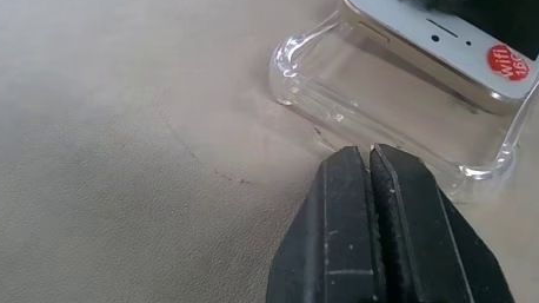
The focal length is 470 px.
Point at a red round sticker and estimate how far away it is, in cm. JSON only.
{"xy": [504, 60], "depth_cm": 11.0}
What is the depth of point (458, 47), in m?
0.11
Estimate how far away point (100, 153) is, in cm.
9.8
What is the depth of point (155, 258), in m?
0.09
